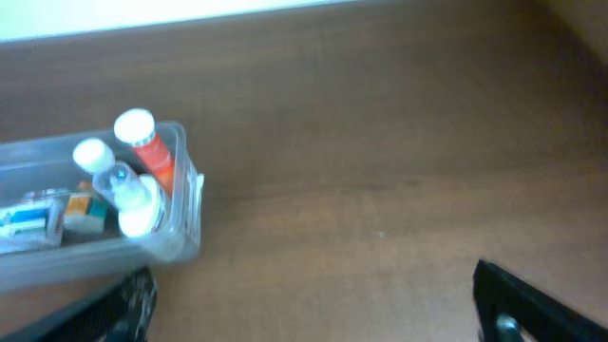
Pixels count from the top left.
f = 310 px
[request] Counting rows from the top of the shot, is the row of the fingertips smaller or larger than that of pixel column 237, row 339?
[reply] smaller
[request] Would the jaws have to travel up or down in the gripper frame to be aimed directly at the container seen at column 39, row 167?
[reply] down
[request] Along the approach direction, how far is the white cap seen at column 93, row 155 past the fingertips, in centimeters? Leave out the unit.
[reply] 19.6
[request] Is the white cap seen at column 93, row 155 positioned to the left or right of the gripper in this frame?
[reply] left
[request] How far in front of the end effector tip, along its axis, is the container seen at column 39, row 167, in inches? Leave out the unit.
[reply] 9.8
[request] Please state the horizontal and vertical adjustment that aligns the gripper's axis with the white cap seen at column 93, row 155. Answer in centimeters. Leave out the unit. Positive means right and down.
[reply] -19.8, 3.7
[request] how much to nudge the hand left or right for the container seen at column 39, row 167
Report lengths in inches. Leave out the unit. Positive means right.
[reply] -12.0
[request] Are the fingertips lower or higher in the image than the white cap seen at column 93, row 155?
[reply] lower
